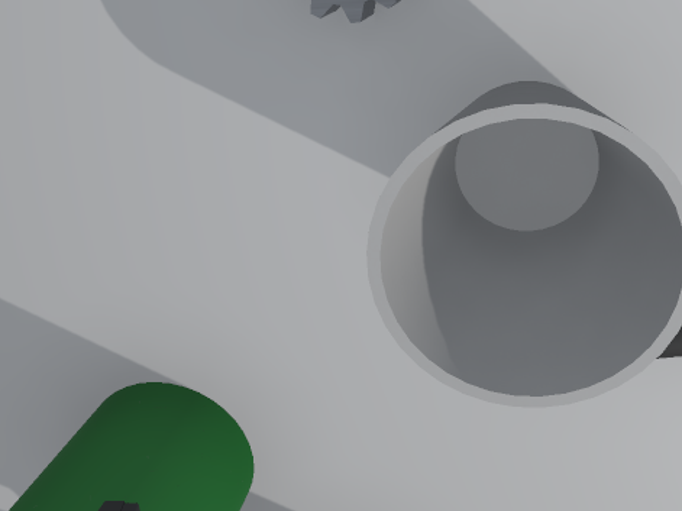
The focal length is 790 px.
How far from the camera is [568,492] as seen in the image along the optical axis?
11.23 inches

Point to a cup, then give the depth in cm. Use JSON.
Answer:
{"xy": [533, 251], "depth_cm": 23.4}

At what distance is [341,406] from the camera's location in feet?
0.953

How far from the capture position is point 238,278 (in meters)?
0.278

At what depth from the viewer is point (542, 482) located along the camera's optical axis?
11.25 inches

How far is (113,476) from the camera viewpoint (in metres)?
0.254

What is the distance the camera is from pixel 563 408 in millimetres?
272

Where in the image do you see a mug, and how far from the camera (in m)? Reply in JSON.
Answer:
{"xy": [128, 461], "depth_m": 0.261}

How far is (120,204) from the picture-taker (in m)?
0.277

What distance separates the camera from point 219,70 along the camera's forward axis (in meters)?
0.251

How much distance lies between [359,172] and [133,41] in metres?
0.081

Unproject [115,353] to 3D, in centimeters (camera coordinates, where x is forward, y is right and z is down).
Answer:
(30.1, -8.2, 3.6)

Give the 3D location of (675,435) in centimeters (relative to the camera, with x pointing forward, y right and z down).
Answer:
(26.7, 11.6, 6.3)
